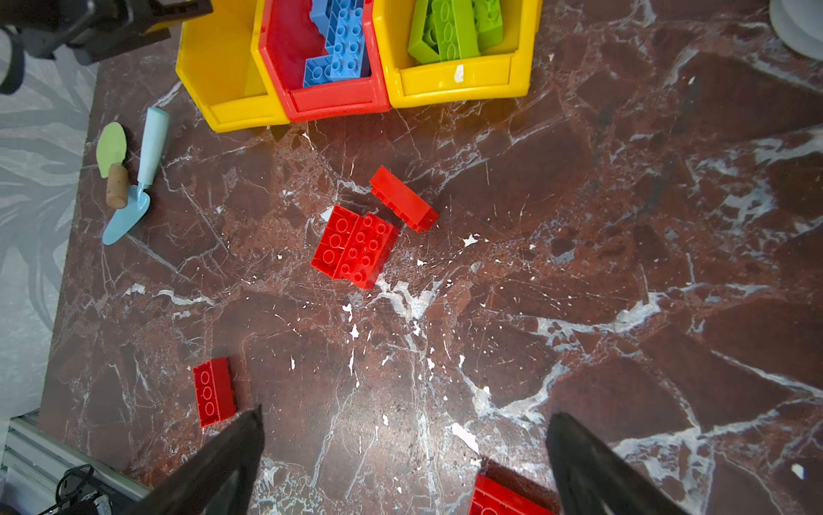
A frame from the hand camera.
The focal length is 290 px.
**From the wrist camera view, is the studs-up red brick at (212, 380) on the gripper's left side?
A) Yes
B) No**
A

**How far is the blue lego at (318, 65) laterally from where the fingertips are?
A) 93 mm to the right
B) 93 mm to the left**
B

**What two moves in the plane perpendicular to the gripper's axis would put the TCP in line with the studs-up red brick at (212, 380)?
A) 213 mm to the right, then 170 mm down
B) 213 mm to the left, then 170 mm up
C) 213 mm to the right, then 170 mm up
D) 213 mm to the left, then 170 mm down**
D

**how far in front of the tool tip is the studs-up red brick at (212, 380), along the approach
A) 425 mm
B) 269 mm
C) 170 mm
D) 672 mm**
C

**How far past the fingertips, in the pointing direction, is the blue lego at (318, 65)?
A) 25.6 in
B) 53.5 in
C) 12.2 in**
C

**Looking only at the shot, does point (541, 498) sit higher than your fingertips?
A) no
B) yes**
A

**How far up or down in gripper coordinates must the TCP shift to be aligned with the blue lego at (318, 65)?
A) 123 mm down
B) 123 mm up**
B

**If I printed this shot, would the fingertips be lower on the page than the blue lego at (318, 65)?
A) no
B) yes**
B

